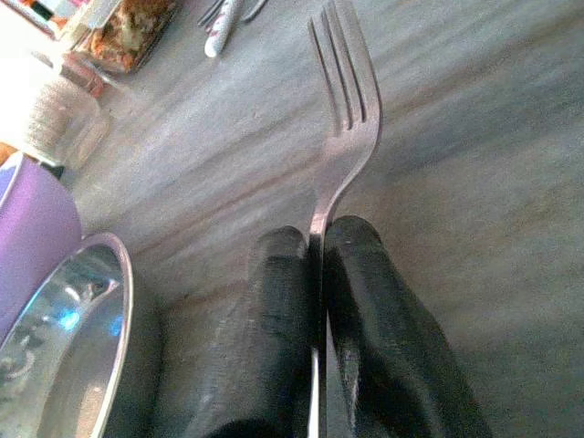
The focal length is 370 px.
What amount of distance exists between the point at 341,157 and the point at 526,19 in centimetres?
6.6

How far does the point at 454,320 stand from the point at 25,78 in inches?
15.59

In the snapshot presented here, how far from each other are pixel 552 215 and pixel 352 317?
50 millimetres

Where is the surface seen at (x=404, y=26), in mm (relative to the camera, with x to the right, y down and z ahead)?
(43, -71, 138)

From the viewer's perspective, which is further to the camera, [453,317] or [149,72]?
[149,72]

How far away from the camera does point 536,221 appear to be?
80 millimetres

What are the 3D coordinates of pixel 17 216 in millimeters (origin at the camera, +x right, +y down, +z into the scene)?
(-155, 1, 208)

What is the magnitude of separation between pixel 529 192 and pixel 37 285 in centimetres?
24.5

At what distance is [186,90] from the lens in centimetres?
26.2

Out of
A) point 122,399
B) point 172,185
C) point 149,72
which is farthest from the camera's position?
point 149,72

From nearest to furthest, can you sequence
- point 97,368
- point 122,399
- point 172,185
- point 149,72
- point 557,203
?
point 557,203, point 122,399, point 97,368, point 172,185, point 149,72

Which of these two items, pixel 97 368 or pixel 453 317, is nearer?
pixel 453 317

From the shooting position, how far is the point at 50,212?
23.2 cm

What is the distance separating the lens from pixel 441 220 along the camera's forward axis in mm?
94

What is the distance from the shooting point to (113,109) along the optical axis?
14.86 inches

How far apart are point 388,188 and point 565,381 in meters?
0.06

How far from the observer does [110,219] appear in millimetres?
242

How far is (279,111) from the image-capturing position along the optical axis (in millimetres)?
168

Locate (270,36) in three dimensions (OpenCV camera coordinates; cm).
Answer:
(-1.2, -10.4, 21.5)

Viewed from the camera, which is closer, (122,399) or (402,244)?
(402,244)

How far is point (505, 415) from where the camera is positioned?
0.07 meters

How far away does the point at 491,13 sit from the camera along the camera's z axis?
4.56 inches
